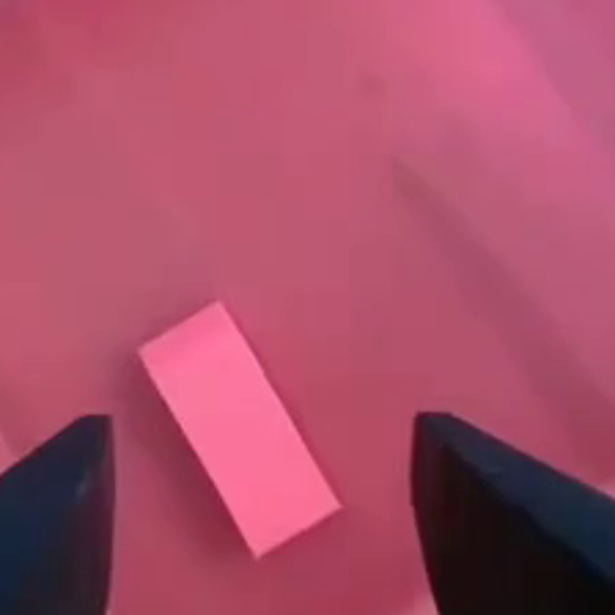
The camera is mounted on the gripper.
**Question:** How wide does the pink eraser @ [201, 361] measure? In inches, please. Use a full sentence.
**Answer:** The real-world width of the pink eraser @ [201, 361] is close to 0.8in.

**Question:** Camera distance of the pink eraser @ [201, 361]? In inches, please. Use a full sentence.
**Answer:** Seen from the camera, the pink eraser @ [201, 361] lies at a depth of 7.5in.

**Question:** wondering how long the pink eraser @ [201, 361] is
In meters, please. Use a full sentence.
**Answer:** The estimated length of the pink eraser @ [201, 361] is 0.050m.

